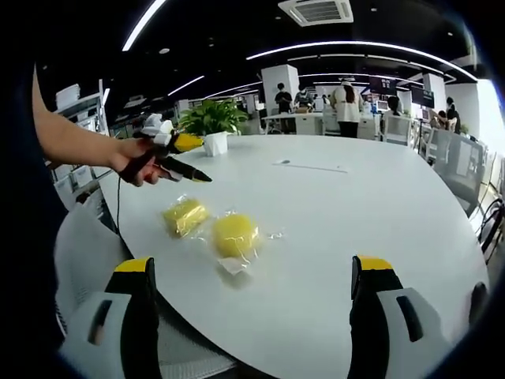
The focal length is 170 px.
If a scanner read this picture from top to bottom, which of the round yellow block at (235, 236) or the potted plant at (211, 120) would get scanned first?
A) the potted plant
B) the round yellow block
A
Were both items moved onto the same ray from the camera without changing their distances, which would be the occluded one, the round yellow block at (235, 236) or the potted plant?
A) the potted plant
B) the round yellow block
A
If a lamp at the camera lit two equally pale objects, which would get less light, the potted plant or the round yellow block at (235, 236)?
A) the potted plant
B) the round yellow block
A
